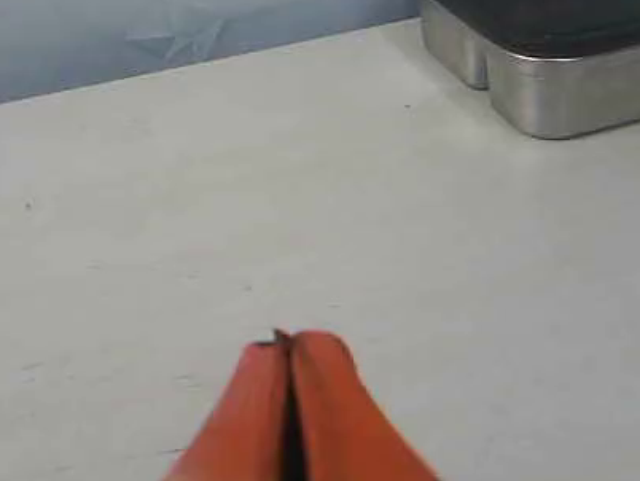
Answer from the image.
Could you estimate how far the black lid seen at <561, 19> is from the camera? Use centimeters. The range from the camera to the black lid seen at <561, 19> is 47.6 cm.
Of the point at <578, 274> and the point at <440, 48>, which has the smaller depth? Of the point at <578, 274> and the point at <440, 48>, nearest the camera position is the point at <578, 274>.
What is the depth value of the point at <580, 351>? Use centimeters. Relative to the camera, the point at <580, 351> sits at a depth of 35.9 cm.
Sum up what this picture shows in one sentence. Orange gripper fingers point over a light, marked surface toward its far side, where a silver metal container with a black top is partly in view.
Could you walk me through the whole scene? A pale, slightly scuffed surface fills most of the view, with two orange gripper fingers reaching in from the bottom. A shiny metal container with a dark top sits in the upper right corner. Along the top left, beyond the edge of the surface, there is a pale bluish, wrinkled material.
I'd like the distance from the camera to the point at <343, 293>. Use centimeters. Relative to the camera, the point at <343, 293> sits at a depth of 40.5 cm.
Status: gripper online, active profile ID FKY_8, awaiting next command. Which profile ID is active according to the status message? FKY_8
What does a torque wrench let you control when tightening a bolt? How much turning force is applied
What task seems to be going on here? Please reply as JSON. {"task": "unclear", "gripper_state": "fingers together over a mostly empty surface", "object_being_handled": null}
